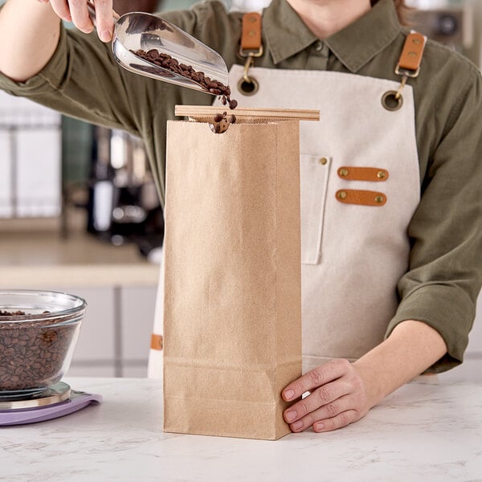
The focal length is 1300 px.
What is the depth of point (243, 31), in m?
1.642
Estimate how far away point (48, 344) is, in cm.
126.9
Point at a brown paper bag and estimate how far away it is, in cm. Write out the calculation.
Position in the image: (231, 275)
Edge pixels: (226, 434), (236, 111)
Span in pixels = sqrt((236 - 226)^2 + (434 - 111)^2) = 323 px
Actual span ≈ 30.3 cm
Depth = focal length * actual span / span in pixels = 1300 * 30.3 / 323 = 122.0 cm
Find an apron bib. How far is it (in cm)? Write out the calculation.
Position in the image: (344, 205)
Edge pixels: (344, 75), (344, 357)
Span in pixels = 357 - 75 = 282 px
Actual span ≈ 34.8 cm
Depth = focal length * actual span / span in pixels = 1300 * 34.8 / 282 = 160.4 cm
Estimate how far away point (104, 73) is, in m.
1.591
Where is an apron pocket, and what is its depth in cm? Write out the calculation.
Position in the image: (312, 205)
Edge pixels: (310, 263), (315, 156)
Span in pixels = sqrt((315 - 310)^2 + (263 - 156)^2) = 107 px
Actual span ≈ 13.3 cm
Depth = focal length * actual span / span in pixels = 1300 * 13.3 / 107 = 161.6 cm
